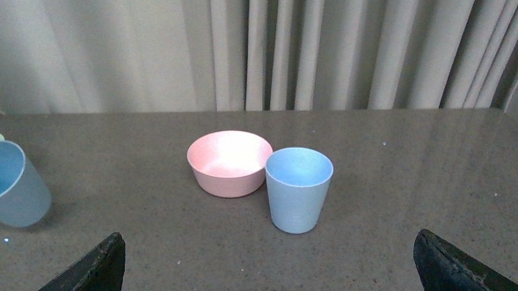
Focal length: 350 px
Laterally, the pink bowl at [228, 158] lies away from the gripper tips by 27 millimetres to the left.
The axial distance from the jaws to the pink bowl is 401 millimetres.
